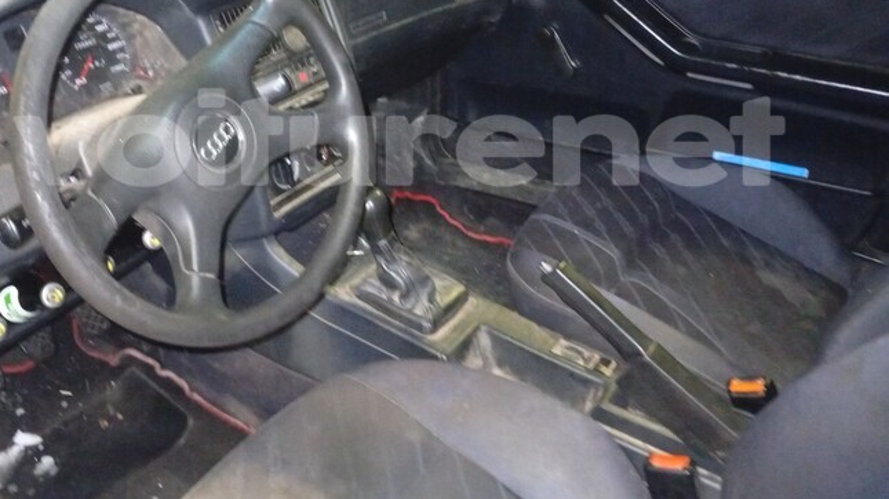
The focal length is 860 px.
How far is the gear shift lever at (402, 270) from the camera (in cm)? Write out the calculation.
Edge pixels: (366, 200), (454, 308)
Physical span ~ 20.1 cm
Span in pixels = sqrt((454 - 366)**2 + (308 - 200)**2) = 139 px
Depth = focal length * physical span / span in pixels = 860 * 20.1 / 139 = 124.4 cm
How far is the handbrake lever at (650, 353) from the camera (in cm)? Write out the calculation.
Edge pixels: (549, 260), (732, 446)
Physical span ~ 30.7 cm
Span in pixels = sqrt((732 - 549)**2 + (446 - 260)**2) = 261 px
Depth = focal length * physical span / span in pixels = 860 * 30.7 / 261 = 101.2 cm
